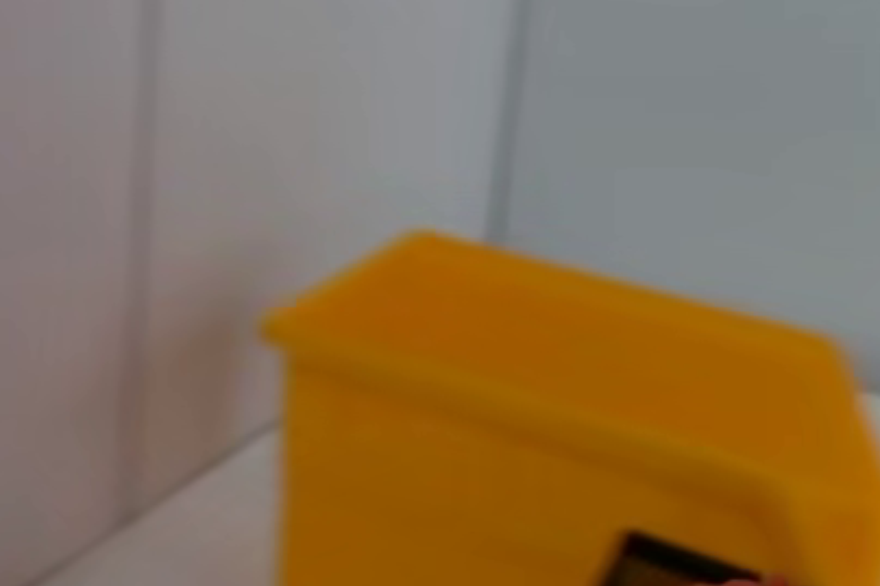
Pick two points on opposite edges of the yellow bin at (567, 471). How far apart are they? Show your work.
Physical size ≈ 22.9 cm
Edge pixels: (282, 444), (878, 444)
Size in the image = 878 - 282 = 596 px
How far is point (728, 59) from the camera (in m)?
0.824
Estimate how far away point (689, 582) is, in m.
0.372
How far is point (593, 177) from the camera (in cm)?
87.3
